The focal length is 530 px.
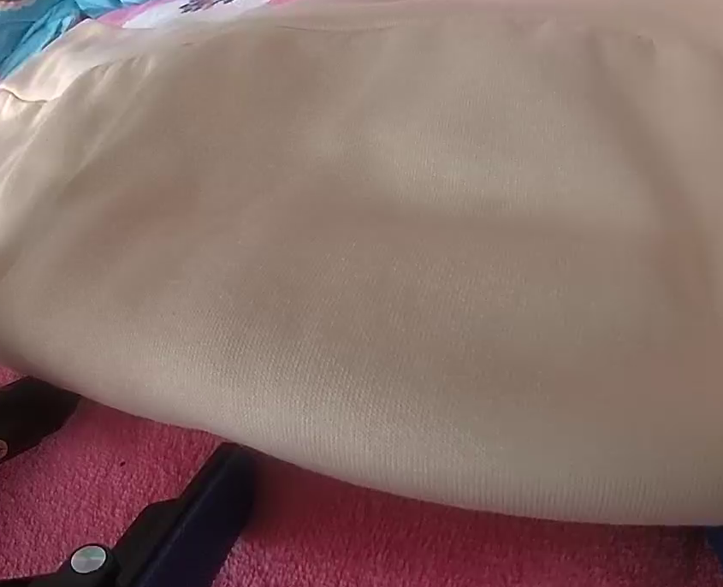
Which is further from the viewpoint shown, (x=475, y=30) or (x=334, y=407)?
(x=475, y=30)

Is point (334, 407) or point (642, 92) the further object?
point (642, 92)

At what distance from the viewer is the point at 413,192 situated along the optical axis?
0.12m

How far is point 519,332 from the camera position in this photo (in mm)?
86

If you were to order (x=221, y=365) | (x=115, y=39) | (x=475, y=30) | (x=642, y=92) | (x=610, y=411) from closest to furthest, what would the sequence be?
(x=610, y=411) < (x=221, y=365) < (x=642, y=92) < (x=475, y=30) < (x=115, y=39)

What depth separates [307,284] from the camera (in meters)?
0.10

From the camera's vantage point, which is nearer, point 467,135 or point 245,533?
point 245,533

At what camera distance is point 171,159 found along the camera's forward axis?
14.0 centimetres

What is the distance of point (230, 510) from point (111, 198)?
3.53 inches

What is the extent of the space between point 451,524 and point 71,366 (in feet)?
0.29

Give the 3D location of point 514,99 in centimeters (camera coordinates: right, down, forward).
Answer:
(3.8, -5.1, 12.6)

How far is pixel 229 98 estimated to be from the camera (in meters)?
0.15

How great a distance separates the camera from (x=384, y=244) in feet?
0.35

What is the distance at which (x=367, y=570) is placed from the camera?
91 millimetres

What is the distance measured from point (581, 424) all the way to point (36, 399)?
13.8cm

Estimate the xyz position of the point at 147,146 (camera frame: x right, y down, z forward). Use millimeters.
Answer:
(-66, -43, 146)

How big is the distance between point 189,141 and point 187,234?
0.04m

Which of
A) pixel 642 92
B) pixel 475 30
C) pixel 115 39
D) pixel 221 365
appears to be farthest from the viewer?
pixel 115 39

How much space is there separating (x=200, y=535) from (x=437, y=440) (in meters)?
0.05

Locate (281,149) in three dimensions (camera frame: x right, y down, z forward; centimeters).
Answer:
(-2.2, -3.7, 13.4)

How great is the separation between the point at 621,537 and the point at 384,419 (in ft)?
0.17

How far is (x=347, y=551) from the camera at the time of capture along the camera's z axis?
0.310ft

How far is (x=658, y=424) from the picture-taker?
0.228 ft
